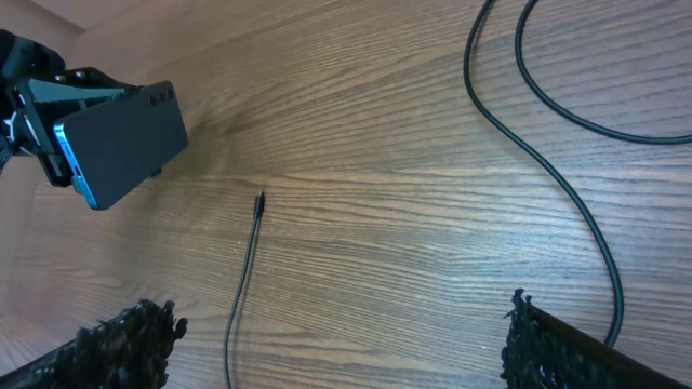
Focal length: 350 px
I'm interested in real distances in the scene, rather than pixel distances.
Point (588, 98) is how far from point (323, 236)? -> The straight-line distance between point (323, 236) and point (588, 98) is 25.5cm.
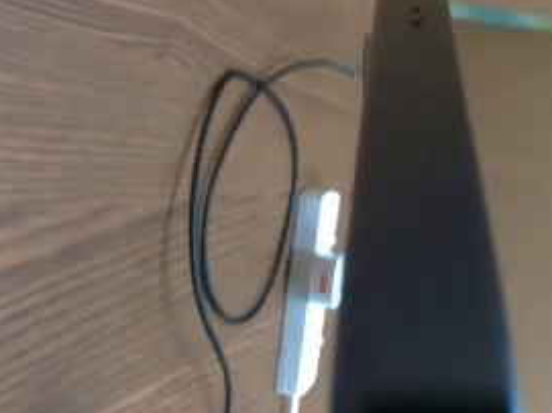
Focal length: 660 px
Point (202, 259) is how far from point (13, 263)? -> The straight-line distance between point (13, 263) and point (202, 259) is 16.7cm.
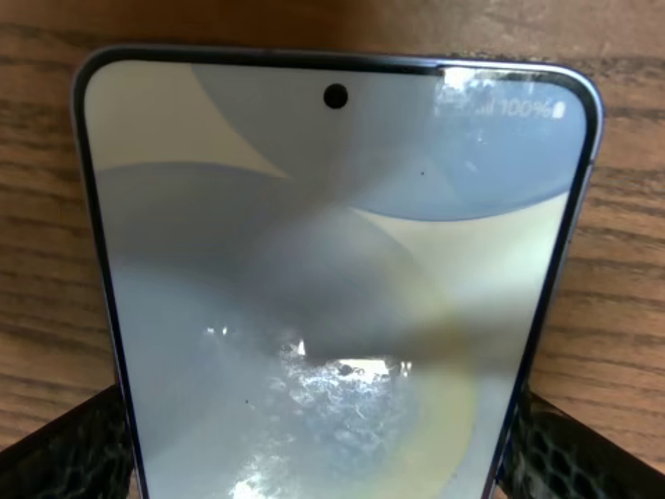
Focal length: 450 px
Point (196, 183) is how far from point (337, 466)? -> The straight-line distance between point (337, 466) and point (196, 183) is 6.1cm.
